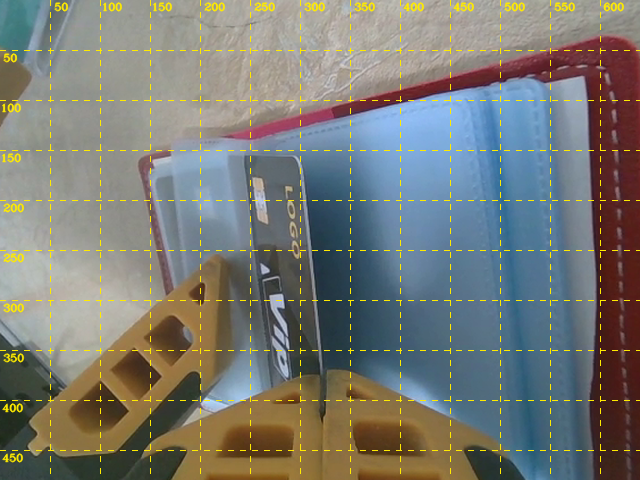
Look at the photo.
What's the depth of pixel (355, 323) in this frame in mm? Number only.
109
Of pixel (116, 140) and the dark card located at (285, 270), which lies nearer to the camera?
dark card located at (285, 270)
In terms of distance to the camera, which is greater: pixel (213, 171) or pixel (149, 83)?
pixel (149, 83)
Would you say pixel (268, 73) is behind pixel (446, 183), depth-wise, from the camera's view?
Yes
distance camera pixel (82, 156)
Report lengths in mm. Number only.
224
